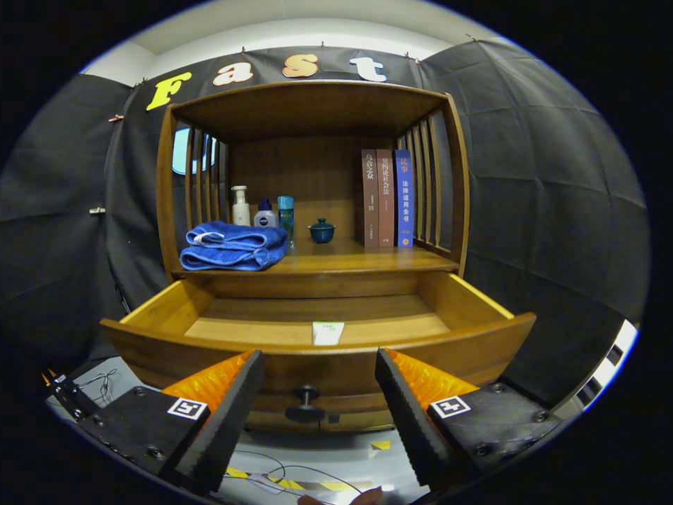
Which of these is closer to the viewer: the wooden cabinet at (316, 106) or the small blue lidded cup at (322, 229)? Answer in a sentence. Looking at the wooden cabinet at (316, 106) and the small blue lidded cup at (322, 229), what sits nearer the lens is the wooden cabinet.
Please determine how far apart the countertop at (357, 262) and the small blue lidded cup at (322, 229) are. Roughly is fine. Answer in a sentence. The straight-line distance between the countertop at (357, 262) and the small blue lidded cup at (322, 229) is 19 centimeters.
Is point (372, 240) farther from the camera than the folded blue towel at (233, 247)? Yes
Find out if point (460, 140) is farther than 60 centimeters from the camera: No
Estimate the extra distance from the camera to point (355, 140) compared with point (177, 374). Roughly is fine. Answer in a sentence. Point (355, 140) sits deeper in the scene than point (177, 374), by 47 centimeters.
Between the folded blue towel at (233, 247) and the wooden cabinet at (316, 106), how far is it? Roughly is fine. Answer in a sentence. The actual distance between the wooden cabinet at (316, 106) and the folded blue towel at (233, 247) is close to 38 centimeters.
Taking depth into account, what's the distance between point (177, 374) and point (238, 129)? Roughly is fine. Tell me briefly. From point (177, 374) to point (238, 129) it is 62 centimeters.
